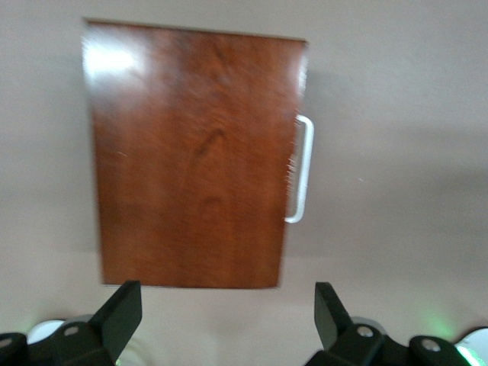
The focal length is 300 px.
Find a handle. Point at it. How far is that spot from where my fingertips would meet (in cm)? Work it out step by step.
Where the fingertips would meet: at (227, 298), depth ≈ 16.4 cm
Handle: at (295, 217), depth ≈ 64.3 cm
Ahead = object depth - fingertip depth = 64.3 - 16.4 = 47.9 cm
Right of the fingertips ≈ 11.7 cm
Down from the fingertips ≈ 0.6 cm
Straight-line distance = sqrt(ahead^2 + right^2 + down^2) = sqrt(47.9^2 + 11.7^2 + 0.6^2) = 49.3 cm
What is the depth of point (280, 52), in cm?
35.6
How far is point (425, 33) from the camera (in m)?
0.566
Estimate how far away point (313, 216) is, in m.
0.646
